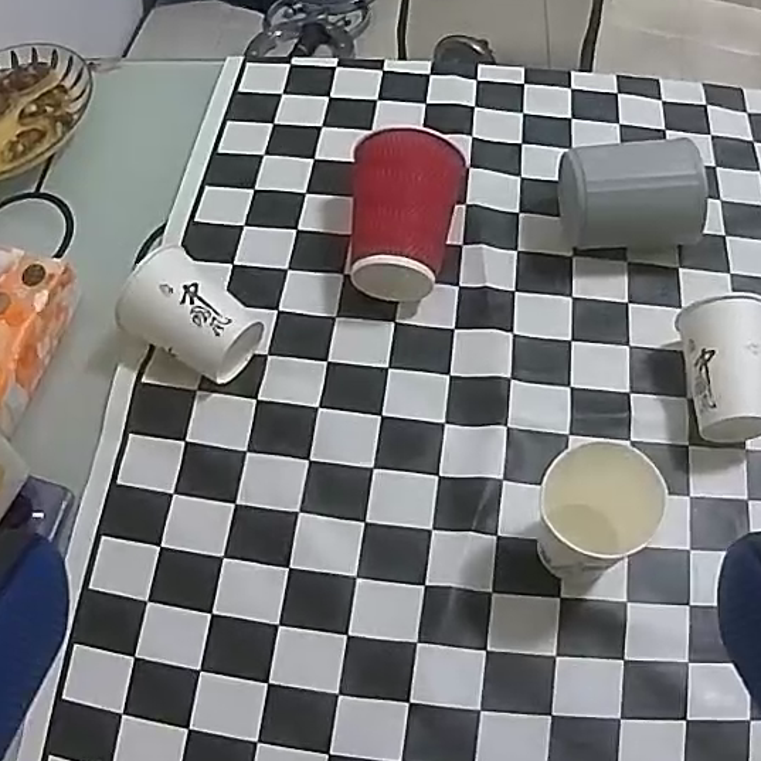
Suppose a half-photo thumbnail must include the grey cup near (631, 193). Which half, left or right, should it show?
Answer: right
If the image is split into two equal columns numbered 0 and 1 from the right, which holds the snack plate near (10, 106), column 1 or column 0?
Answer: column 1
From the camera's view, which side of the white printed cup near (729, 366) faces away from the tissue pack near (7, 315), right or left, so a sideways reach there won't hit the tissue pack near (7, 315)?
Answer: right
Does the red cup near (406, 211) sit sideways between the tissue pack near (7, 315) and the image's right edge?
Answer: yes
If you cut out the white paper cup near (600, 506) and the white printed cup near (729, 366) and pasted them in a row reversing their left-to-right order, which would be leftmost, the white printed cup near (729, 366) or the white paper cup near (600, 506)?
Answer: the white printed cup
